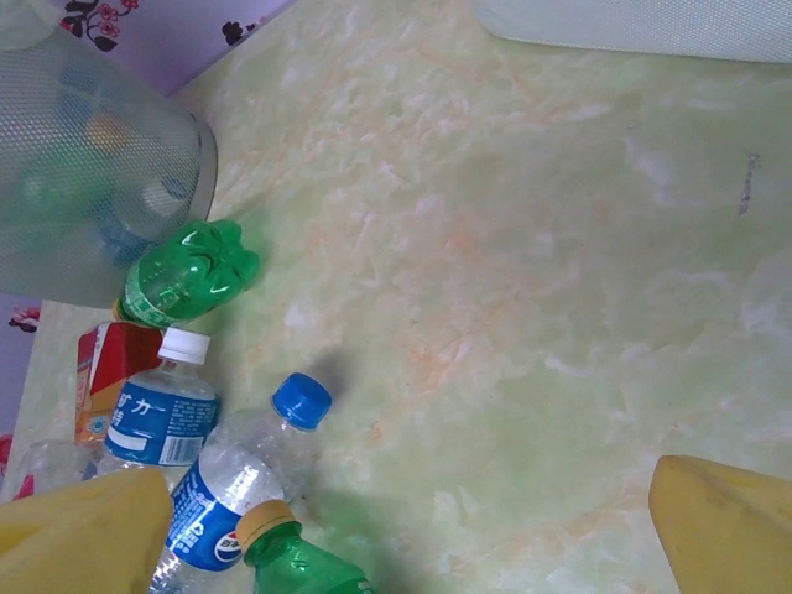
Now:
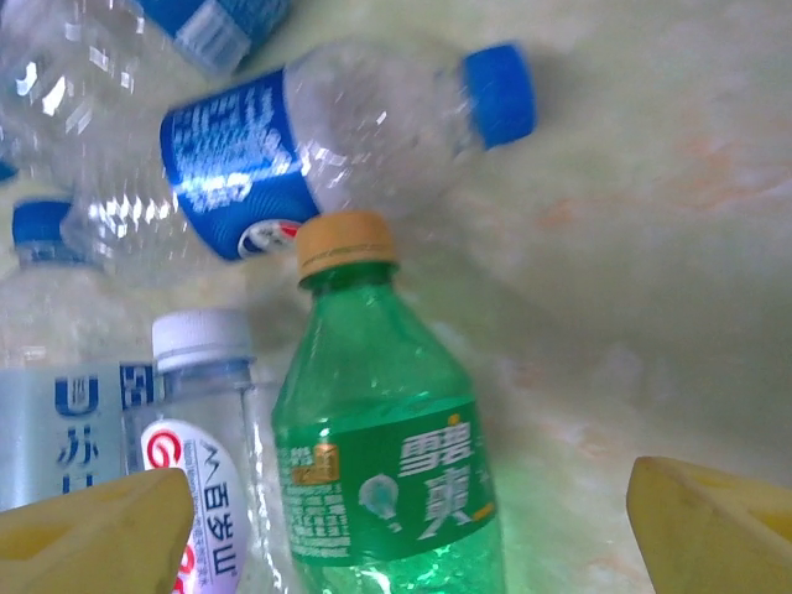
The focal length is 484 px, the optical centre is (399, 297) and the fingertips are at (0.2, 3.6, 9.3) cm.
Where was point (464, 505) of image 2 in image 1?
out of view
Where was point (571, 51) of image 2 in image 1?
[341, 343]
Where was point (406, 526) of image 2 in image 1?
out of view
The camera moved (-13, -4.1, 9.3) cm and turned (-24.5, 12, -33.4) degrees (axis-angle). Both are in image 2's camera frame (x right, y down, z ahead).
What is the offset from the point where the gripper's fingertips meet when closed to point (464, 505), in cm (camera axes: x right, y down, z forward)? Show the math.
In image 1: out of view, so can't triangulate
Estimated depth ≈ 11.9 cm
Right of the camera = (x - centre x) * depth / focal length = (464 - 399) * 11.9 / 484 = 1.6 cm
Down from the camera = (y - centre y) * depth / focal length = (505 - 297) * 11.9 / 484 = 5.1 cm
From the fingertips = (right, down, depth) - fingertips = (1.6, 5.1, 11.9) - (0.2, 3.6, 9.3) = (1.4, 1.5, 2.6) cm
Between the fingers? no
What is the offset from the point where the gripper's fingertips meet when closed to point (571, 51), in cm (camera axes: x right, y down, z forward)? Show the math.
In image 1: (341, 343)
Lens distortion: small
Corrected for the turn = (341, 343) rotated by (24.5, -12, 33.4) degrees = (277, 60)
Shift in x = 277 - 571 = -294 px
Pixels from centre = 277 - 399 = -122 px
Depth = (focal length * move right - pixels from centre * move ahead) / shift = (484 * (-13) - (-122) * 9.3) / (-294) = (-6292 - (-1134.6)) / (-294) = -5157.4 / (-294) = 17.5 cm
Right of the camera ≈ 6.3 cm
Down from the camera ≈ -9.0 cm
From the fingertips = (right, down, depth) - fingertips = (6.3, -9.0, 17.5) - (0.2, 3.6, 9.3) = (6.1, -12.6, 8.2) cm
Between the fingers? no
